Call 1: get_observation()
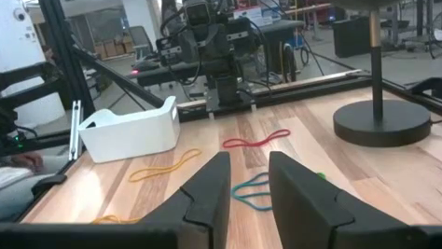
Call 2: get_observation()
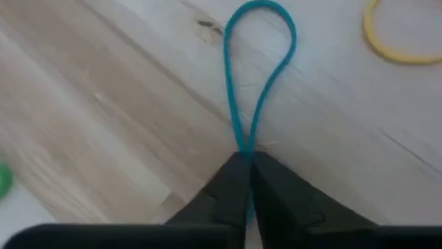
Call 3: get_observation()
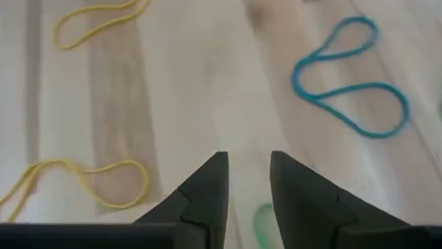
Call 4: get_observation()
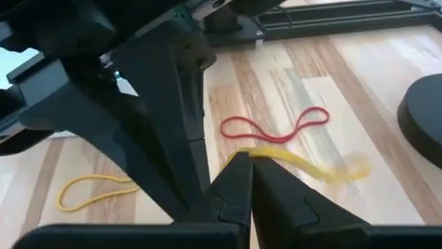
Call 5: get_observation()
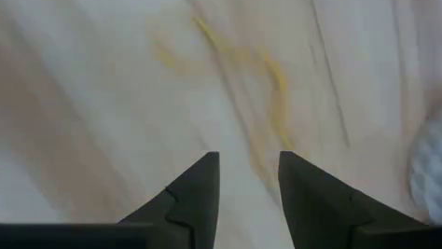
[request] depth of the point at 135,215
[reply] approximately 64mm
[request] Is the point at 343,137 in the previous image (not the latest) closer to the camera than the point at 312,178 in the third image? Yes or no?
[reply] no
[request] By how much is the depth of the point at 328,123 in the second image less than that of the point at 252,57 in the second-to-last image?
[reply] 365mm
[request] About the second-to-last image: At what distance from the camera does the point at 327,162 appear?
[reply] approximately 327mm
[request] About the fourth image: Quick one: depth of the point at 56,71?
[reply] approximately 113mm
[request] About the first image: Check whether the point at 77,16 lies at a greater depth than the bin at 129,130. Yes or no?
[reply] yes
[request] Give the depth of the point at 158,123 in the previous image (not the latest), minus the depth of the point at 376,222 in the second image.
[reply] 21mm
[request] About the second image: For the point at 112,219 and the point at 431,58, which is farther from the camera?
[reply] the point at 112,219
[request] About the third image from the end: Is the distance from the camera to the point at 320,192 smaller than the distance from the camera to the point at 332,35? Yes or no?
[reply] yes
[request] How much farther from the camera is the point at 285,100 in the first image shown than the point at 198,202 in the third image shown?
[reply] 699mm
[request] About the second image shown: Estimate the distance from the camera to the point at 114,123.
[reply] approximately 113mm
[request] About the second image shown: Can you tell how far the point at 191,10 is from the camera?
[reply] approximately 107mm
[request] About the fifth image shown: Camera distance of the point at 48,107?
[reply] approximately 150mm
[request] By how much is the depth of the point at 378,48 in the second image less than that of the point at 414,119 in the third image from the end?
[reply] 90mm
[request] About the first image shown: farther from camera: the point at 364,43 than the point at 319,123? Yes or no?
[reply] yes
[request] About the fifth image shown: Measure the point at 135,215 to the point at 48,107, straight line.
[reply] approximately 113mm
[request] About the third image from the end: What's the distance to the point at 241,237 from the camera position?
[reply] approximately 182mm
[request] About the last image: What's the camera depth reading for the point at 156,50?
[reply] approximately 160mm
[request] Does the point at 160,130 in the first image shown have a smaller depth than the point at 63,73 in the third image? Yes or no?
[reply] no
